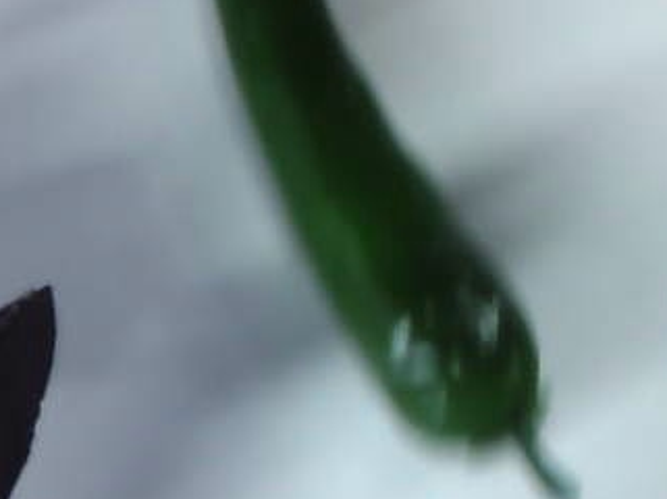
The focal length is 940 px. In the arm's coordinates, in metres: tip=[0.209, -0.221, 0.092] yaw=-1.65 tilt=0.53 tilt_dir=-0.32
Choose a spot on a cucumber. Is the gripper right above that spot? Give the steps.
Cucumber: pixel (329, 115)
Where the gripper would land: (351, 309)
Offset right in the image ≈ -0.004 m
Offset up in the image ≈ 0.034 m
Image right, in the arm's axes = (cos(yaw), sin(yaw)) = (cos(-1.65), sin(-1.65)) = (-0.079, -0.997)
Image up, in the arm's axes = (-sin(yaw), cos(yaw)) = (0.997, -0.079)
Move = offset right × image right + offset up × image up = -0.004 × (-0.079, -0.997) + 0.034 × (0.997, -0.079) = (0.034, 0.001) m
New position = tip + move = (0.209, -0.221) + (0.034, 0.001) = (0.243, -0.220) m
Length of the move = √(0.034² + 0.001²) = 0.034 m
Lined up (within 0.02 m)? 0.034 ≥ 0.02, so no
